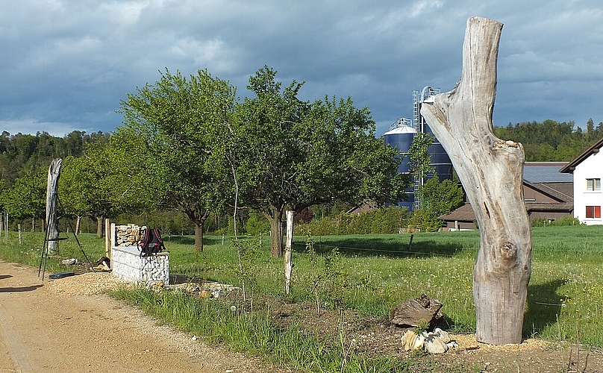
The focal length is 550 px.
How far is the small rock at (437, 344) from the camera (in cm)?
664.1
